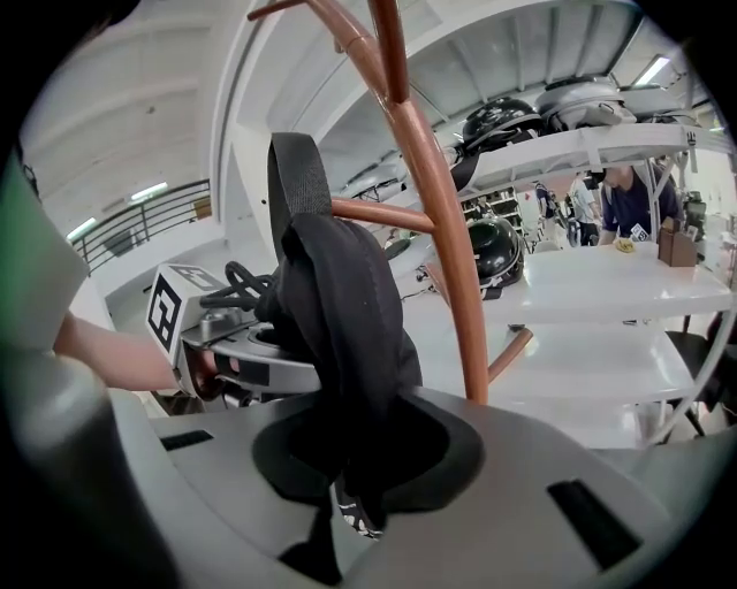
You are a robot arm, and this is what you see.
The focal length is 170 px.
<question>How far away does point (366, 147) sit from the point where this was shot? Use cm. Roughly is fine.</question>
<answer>84 centimeters</answer>
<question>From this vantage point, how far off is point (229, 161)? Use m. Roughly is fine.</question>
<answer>1.21 meters</answer>
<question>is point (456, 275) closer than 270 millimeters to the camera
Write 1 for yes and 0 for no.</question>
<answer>1</answer>
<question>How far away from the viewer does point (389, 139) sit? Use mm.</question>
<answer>821 millimeters</answer>
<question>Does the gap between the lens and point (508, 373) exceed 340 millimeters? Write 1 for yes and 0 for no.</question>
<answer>1</answer>
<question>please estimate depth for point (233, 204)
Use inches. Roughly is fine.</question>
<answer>80 inches</answer>
